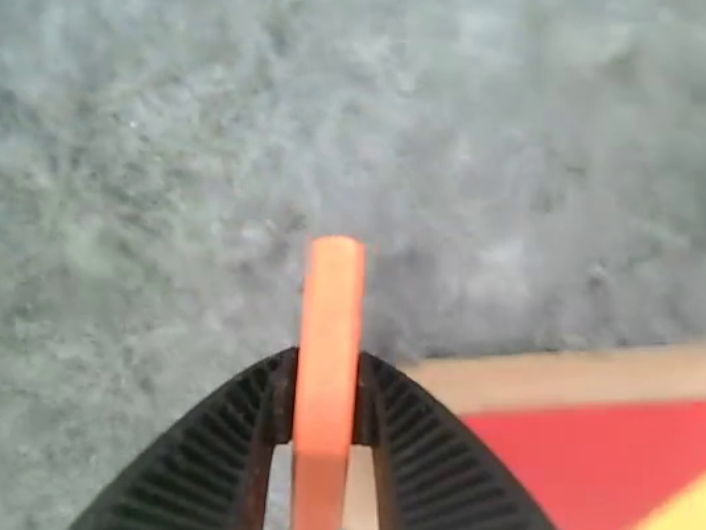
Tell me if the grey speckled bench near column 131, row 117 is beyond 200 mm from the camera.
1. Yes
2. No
2
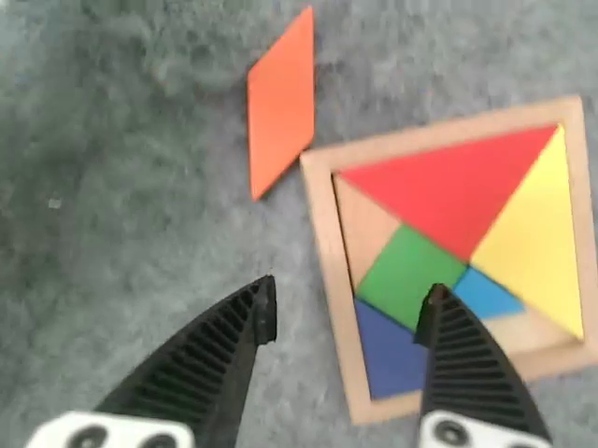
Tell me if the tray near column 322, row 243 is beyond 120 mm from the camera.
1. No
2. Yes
2
